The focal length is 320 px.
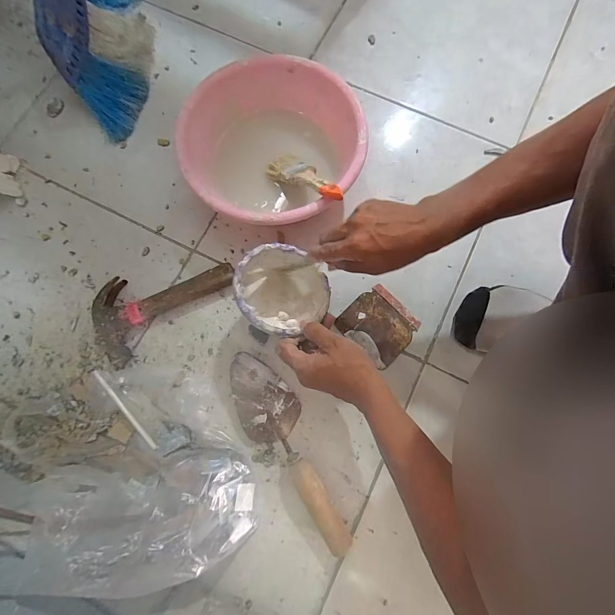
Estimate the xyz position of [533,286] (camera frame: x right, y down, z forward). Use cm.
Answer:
(35.8, -3.4, 50.0)

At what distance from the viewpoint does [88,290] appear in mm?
499

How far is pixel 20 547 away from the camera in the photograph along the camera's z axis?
34.9 cm

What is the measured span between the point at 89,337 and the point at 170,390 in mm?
160

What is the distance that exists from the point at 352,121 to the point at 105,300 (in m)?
0.46

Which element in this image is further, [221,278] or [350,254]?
[221,278]

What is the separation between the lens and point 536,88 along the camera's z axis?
568 millimetres

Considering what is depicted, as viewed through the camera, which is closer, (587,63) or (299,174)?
(299,174)

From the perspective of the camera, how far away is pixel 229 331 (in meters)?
0.48

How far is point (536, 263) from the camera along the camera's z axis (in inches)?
19.80

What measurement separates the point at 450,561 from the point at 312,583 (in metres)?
0.24

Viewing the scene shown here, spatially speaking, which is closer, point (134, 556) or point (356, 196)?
point (134, 556)

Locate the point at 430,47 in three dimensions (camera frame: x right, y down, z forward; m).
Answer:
(0.231, -0.487, 0.591)

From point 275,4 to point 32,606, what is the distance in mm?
929

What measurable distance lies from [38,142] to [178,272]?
348mm

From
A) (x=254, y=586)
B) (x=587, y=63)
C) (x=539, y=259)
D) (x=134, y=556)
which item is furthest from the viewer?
(x=587, y=63)

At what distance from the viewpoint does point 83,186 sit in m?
0.53

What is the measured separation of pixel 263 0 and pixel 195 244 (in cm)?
49.8

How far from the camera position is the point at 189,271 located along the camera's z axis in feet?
1.66

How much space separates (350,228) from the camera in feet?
1.14

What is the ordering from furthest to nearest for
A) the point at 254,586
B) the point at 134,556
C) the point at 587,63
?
the point at 587,63, the point at 254,586, the point at 134,556

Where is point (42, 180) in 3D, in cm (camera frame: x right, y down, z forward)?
(-44.6, -21.3, 53.0)

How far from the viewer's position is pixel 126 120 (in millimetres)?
551
